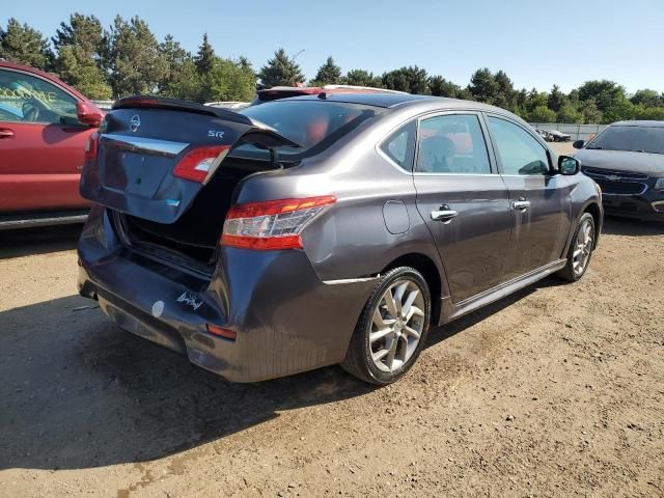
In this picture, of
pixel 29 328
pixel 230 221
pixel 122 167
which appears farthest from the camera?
pixel 29 328

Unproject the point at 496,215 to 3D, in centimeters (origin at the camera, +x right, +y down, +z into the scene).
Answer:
(112, -23, 367)

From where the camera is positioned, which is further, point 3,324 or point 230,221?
point 3,324

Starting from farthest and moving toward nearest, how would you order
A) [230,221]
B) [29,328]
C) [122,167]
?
[29,328]
[122,167]
[230,221]

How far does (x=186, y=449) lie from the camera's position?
2521 millimetres

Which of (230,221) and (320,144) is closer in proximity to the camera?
(230,221)

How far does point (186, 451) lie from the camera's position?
2508mm

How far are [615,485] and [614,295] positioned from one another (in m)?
3.03

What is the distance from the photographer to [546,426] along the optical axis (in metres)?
2.89

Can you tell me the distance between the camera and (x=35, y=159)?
17.0 feet

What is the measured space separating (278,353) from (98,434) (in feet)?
3.17

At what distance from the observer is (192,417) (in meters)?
2.77

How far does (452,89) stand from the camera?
253ft

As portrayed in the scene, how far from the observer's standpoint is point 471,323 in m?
4.22

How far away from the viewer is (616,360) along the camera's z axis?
3723mm

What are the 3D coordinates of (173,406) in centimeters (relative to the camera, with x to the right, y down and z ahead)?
(-84, 83, 285)

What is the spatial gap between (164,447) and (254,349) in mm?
650

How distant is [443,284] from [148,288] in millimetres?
1728

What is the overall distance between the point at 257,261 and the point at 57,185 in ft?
12.5

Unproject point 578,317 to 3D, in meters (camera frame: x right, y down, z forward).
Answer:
(2.04, 0.57, 4.45)

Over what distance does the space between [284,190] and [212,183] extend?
0.87m

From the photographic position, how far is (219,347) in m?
2.44
